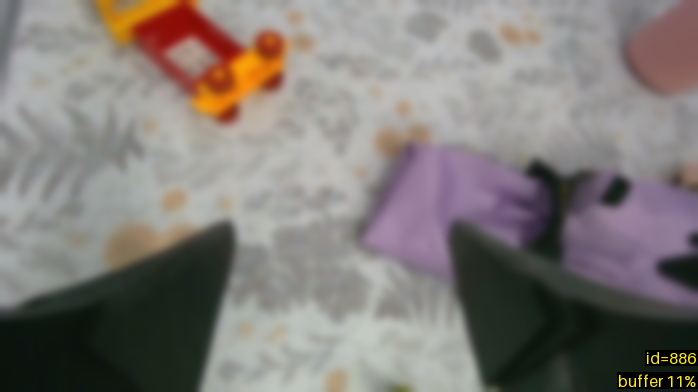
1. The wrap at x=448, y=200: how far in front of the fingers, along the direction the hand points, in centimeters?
15.2 cm
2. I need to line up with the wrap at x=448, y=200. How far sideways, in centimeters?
Right: 10.5 cm
